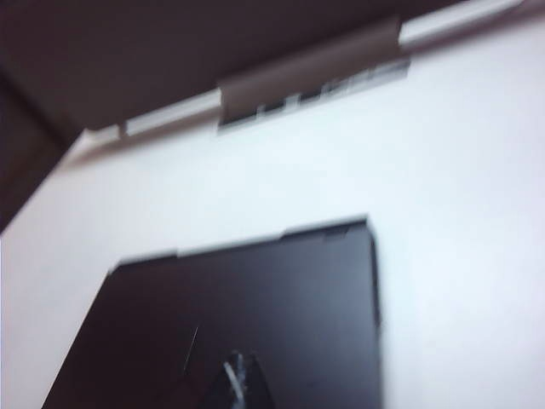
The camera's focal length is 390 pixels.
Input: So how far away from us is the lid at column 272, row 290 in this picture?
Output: 39.4 cm
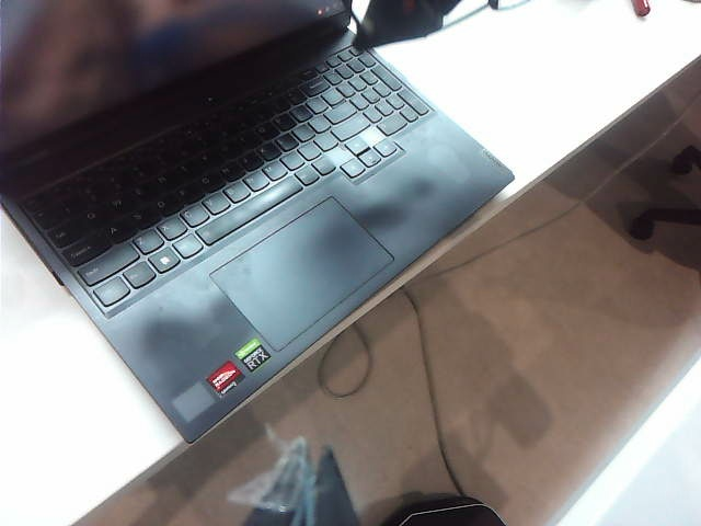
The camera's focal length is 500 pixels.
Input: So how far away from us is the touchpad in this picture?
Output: 37.0 cm
